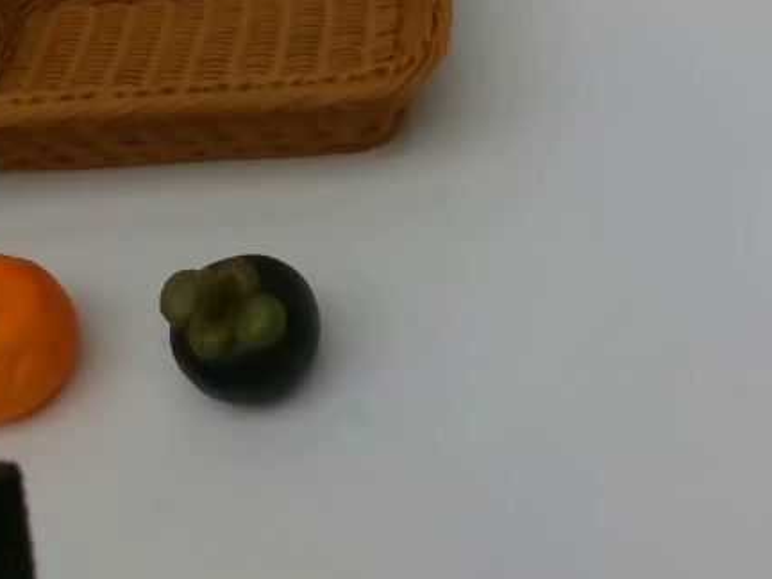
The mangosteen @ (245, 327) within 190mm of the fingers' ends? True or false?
False.

